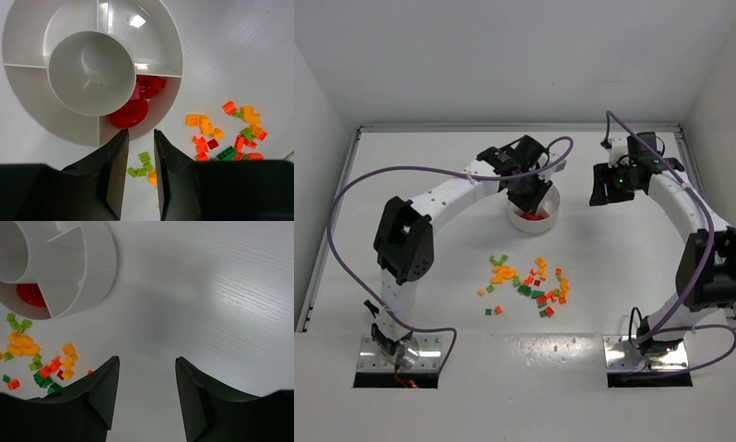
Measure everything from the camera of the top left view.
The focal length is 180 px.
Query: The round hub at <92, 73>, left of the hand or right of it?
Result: Looks like left.
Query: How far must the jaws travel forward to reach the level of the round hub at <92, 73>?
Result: 9.1 cm forward.
